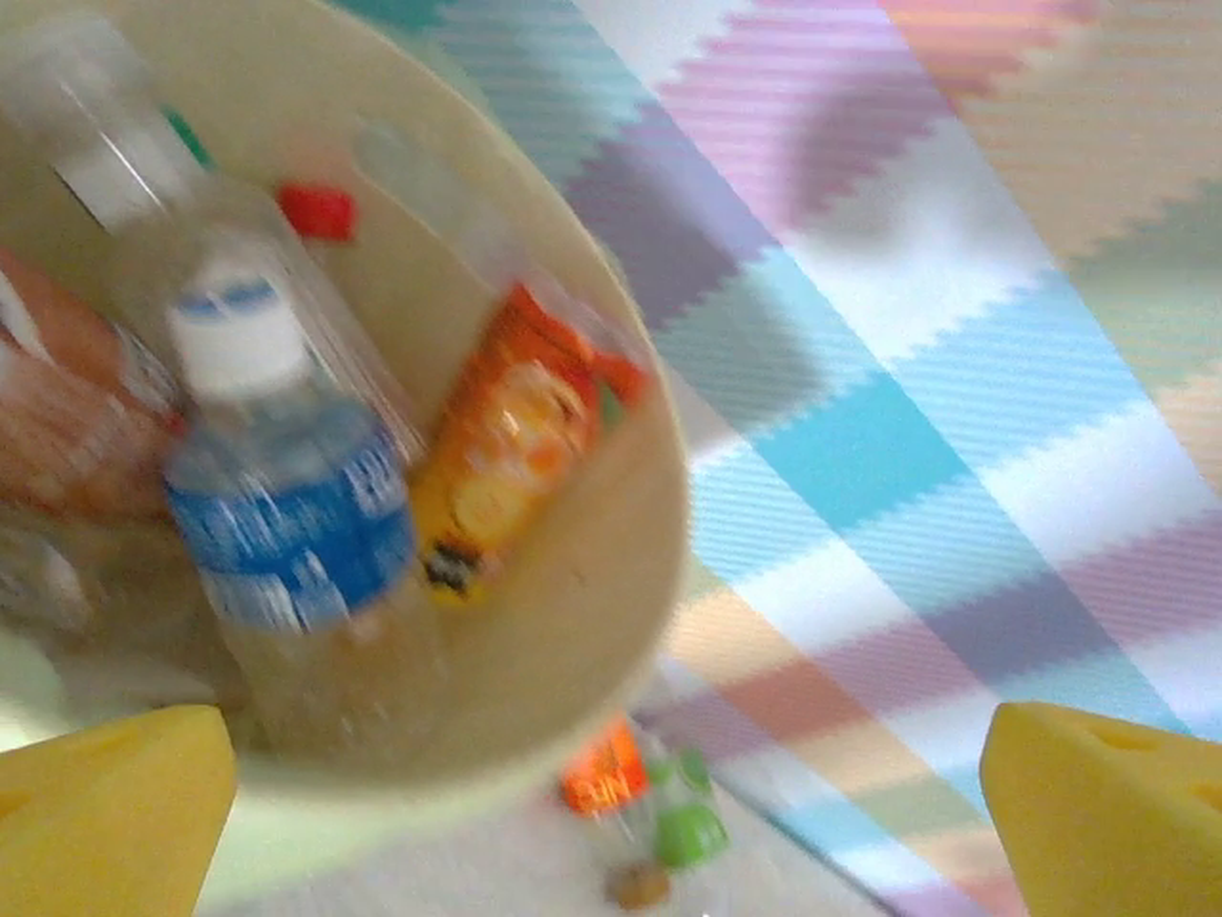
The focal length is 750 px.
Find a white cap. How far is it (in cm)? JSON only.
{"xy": [235, 325], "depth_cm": 18.8}
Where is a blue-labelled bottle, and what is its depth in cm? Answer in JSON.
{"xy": [291, 507], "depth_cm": 19.7}
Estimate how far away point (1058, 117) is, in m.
0.30
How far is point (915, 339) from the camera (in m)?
0.37
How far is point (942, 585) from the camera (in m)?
0.47
